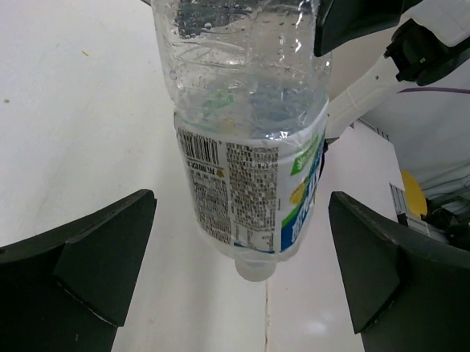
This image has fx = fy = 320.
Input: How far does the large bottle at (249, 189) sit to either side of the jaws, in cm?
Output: Right 0.5 centimeters.
